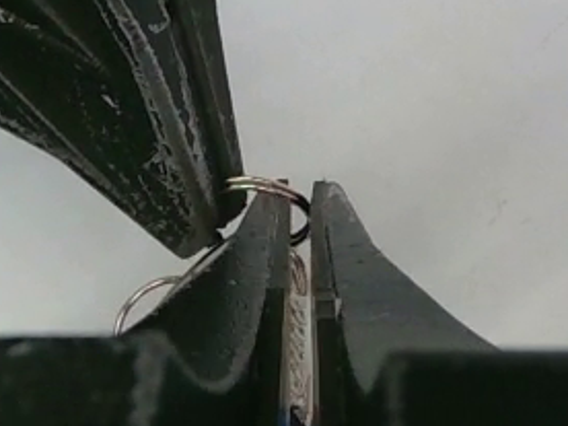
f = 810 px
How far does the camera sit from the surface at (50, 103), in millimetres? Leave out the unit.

136

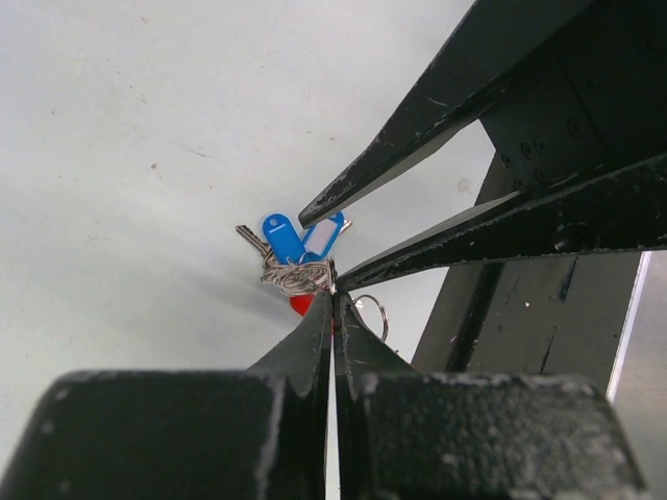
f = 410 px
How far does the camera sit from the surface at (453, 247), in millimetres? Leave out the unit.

117

